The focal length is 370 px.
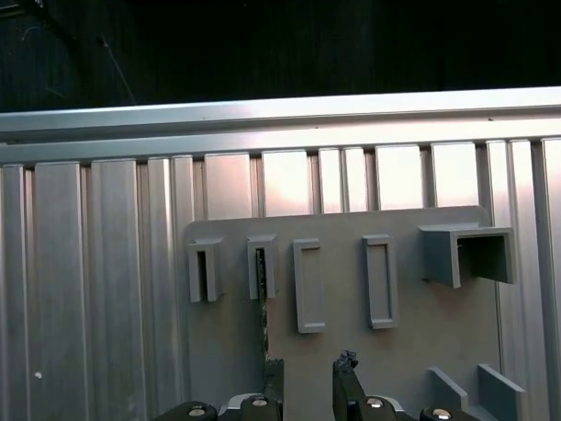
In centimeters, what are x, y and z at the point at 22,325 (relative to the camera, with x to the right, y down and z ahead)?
(-17.7, 7.9, 24.5)

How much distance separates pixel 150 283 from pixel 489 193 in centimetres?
24.4

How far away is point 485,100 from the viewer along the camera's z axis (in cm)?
25.6

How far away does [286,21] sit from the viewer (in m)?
1.059

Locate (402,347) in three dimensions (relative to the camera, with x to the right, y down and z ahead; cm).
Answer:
(8.2, 9.2, 24.3)

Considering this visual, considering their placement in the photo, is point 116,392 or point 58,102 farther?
point 58,102

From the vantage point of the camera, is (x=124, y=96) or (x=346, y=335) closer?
(x=346, y=335)

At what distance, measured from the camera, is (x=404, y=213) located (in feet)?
0.809

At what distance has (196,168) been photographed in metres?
0.255

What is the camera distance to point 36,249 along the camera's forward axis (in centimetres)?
24.7

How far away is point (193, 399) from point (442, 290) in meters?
0.183

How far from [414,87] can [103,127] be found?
997 millimetres

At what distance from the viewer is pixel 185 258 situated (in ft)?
0.813

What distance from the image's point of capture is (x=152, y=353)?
0.806ft

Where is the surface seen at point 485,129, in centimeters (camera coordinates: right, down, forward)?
(14.5, -5.7, 25.6)

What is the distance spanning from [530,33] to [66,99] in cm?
136.9

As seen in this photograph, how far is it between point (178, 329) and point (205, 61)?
963 mm

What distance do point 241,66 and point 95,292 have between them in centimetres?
93.1

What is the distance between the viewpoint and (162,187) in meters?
0.250

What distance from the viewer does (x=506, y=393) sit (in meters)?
0.215

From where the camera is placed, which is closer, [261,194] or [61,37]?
[261,194]
